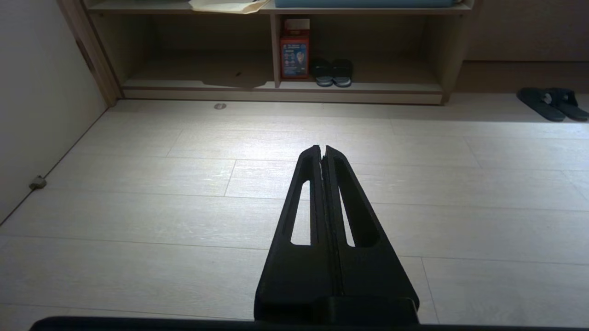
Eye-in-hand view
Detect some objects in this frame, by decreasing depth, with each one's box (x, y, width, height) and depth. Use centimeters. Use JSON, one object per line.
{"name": "black slipper", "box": [332, 59, 21, 29], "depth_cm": 150.1}
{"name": "black slipper", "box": [310, 58, 23, 29], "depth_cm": 149.9}
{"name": "black slipper", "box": [517, 88, 49, 34], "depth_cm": 142.0}
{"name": "red box", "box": [280, 18, 30, 61], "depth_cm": 139.3}
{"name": "black slipper", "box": [546, 88, 43, 33], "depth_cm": 139.2}

